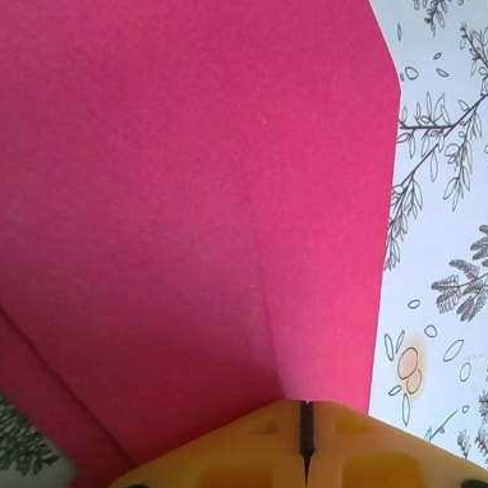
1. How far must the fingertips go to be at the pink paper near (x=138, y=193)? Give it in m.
0.053 m
